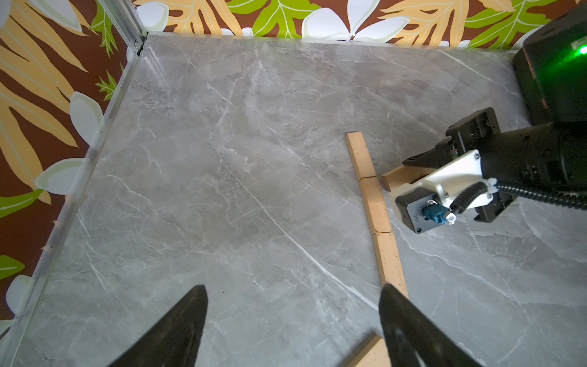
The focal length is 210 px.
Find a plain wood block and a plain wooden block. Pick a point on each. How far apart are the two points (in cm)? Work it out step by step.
Plain wood block: pixel (355, 140), depth: about 32.8 cm
Plain wooden block: pixel (384, 240), depth: about 26.9 cm
Offset in the image plane: about 13.3 cm
Depth offset = 32.8 - 26.9 = 5.9 cm
Straight-line distance = sqrt(offset in the image plane^2 + depth offset^2) = sqrt(13.3^2 + 5.9^2) = 14.5 cm
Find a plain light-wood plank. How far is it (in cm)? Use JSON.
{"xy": [378, 349], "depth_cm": 22.3}
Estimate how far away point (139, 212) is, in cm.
28.1
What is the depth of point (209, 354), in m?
0.225
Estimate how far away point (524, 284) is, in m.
0.271
